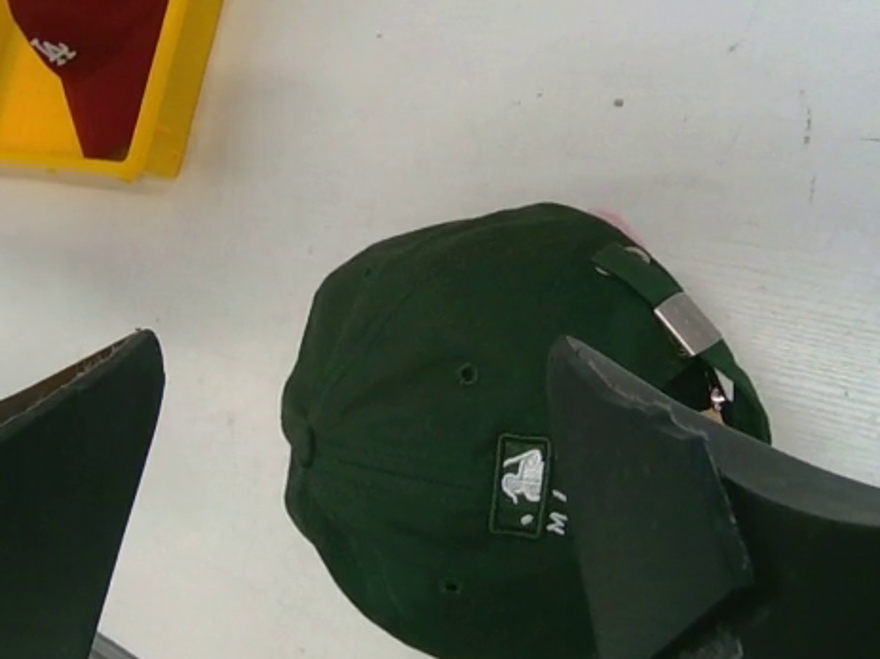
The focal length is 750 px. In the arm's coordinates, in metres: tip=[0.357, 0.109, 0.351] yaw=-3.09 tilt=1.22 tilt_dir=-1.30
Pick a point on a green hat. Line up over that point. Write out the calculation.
Green hat: at (424, 494)
Spot straight below the gripper: (526, 399)
Error right in the picture ≈ -0.033 m
Error up in the picture ≈ -0.029 m
Picture right, in the arm's axes = (cos(yaw), sin(yaw)) = (cos(-3.09), sin(-3.09)) = (-0.999, -0.052)
Picture up, in the arm's axes = (-sin(yaw), cos(yaw)) = (0.052, -0.999)
Move = error right · picture right + error up · picture up = -0.033 · (-0.999, -0.052) + (-0.029) · (0.052, -0.999) = (0.031, 0.031) m
New position = tip + move = (0.357, 0.109) + (0.031, 0.031) = (0.388, 0.140) m
Length of the move = √(0.031² + 0.031²) = 0.044 m
Lined up before moving (within 0.02 m)? 0.044 ≥ 0.02, so no
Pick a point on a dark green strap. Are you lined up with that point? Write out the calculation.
Dark green strap: at (626, 263)
Spot straight below the gripper: (526, 399)
Error right in the picture ≈ 0.025 m
Error up in the picture ≈ 0.051 m
Picture right, in the arm's axes = (cos(yaw), sin(yaw)) = (cos(-3.09), sin(-3.09)) = (-0.999, -0.052)
Picture up, in the arm's axes = (-sin(yaw), cos(yaw)) = (0.052, -0.999)
Move = error right · picture right + error up · picture up = 0.025 · (-0.999, -0.052) + 0.051 · (0.052, -0.999) = (-0.022, -0.052) m
New position = tip + move = (0.357, 0.109) + (-0.022, -0.052) = (0.335, 0.057) m
Length of the move = √((-0.022)² + (-0.052)²) = 0.056 m
Lined up (within 0.02 m)? 0.056 ≥ 0.02, so no
